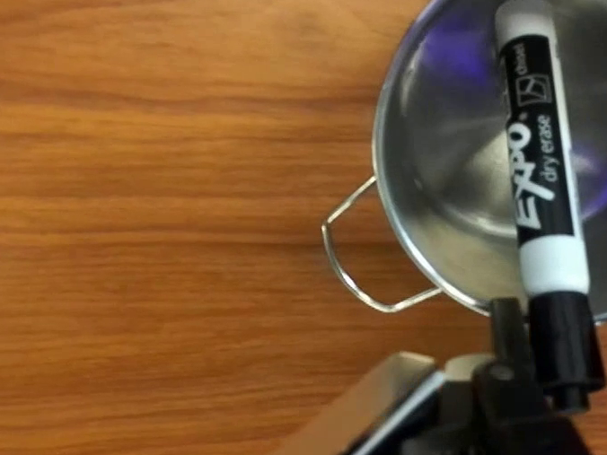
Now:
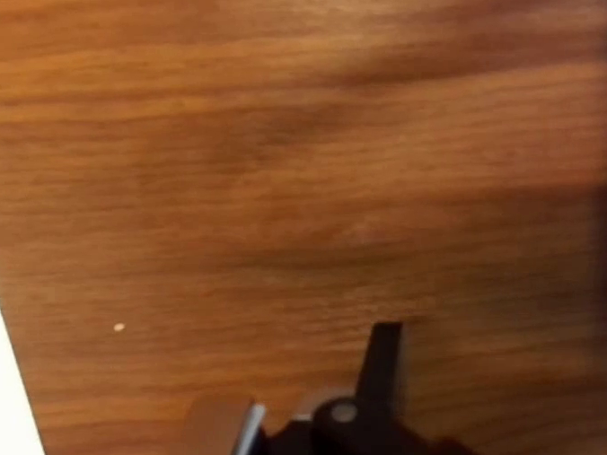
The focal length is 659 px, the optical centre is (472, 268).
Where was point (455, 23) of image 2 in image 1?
[66, 198]
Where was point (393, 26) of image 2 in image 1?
[20, 195]
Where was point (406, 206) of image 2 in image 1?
[38, 314]
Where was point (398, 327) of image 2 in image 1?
on the gripper
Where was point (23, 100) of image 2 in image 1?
out of view
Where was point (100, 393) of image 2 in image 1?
out of view
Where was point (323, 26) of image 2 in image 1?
out of view
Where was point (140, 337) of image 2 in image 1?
out of view
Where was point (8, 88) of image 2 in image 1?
out of view
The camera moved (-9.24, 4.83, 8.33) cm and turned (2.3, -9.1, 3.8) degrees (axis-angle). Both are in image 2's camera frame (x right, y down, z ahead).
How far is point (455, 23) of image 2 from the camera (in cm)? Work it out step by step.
Match in image 1: (66, 198)
Lens distortion: small
Without the rotation = (66, 198) rotated by (-2.3, 9.1, -3.8) degrees = (197, 251)
Shift in x = 197 - 455 = -258 px
Pixels from centre = 197 - 472 = -275 px
Depth = (focal length × move right - pixels from centre × move ahead) / shift = (659 × (-9.24) - (-275) × 8.33) / (-258) = (-6089.16 - (-2290.75)) / (-258) = -3798.41 / (-258) = 14.7 cm
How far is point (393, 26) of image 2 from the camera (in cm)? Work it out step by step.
Match in image 1: (20, 195)
Lens distortion: small
Without the rotation = (20, 195) rotated by (-2.3, 9.1, -3.8) degrees = (158, 251)
Shift in x = 158 - 393 = -235 px
Pixels from centre = 158 - 472 = -314 px
Depth = (focal length × move right - pixels from centre × move ahead) / shift = (659 × (-9.24) - (-314) × 8.33) / (-235) = (-6089.16 - (-2615.62)) / (-235) = -3473.54 / (-235) = 14.8 cm
